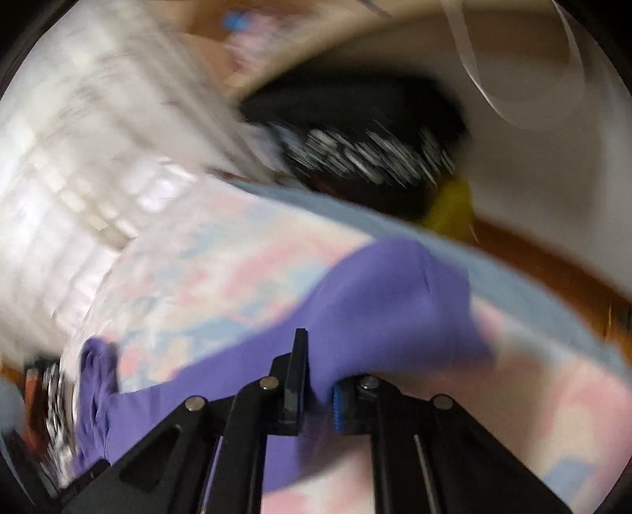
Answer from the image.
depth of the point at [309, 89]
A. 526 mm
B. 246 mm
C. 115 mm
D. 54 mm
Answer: A
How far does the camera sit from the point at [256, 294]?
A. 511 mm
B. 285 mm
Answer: B
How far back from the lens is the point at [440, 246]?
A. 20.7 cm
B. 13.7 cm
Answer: A
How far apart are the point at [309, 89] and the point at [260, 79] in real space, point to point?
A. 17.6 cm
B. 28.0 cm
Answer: A
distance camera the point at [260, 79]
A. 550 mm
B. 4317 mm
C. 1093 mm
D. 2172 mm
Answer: A
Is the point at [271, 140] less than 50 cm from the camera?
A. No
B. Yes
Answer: A
